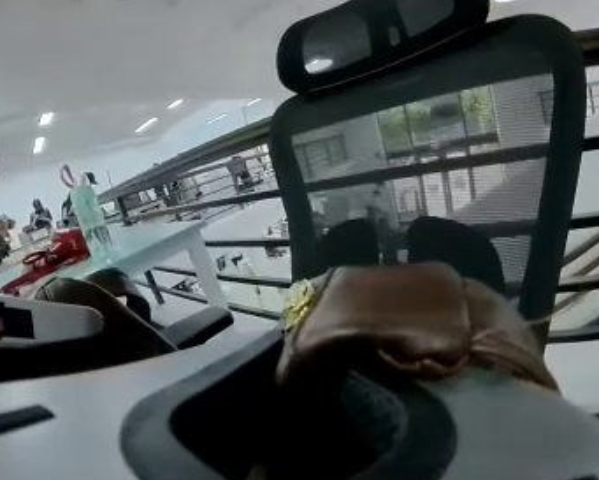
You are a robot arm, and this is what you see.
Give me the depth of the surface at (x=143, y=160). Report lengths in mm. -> approximately 4939 millimeters
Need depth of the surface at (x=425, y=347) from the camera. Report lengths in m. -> approximately 0.076 meters
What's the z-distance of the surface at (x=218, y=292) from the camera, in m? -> approximately 0.979 meters
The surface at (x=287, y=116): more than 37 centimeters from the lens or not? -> yep
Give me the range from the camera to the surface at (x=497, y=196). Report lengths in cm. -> approximately 27.3 centimeters
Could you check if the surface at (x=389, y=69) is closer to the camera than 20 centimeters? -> nope
